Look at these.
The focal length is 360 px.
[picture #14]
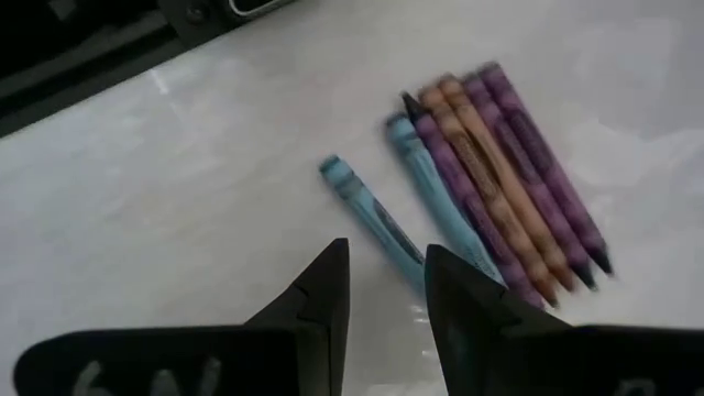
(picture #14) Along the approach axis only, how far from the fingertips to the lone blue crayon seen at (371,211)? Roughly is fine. approx. 2 cm
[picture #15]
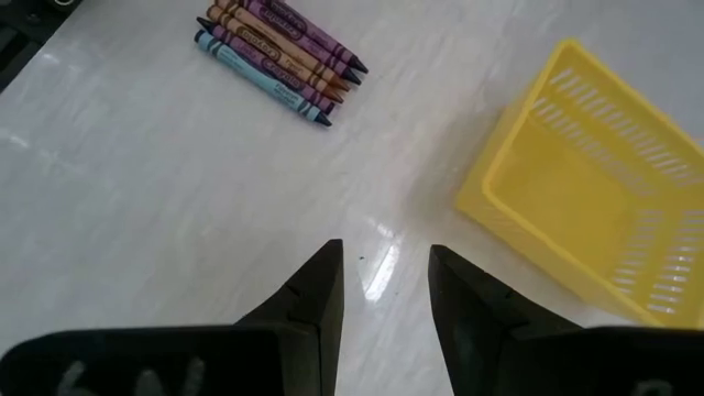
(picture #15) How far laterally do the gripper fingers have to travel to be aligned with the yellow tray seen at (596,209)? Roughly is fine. right 16 cm
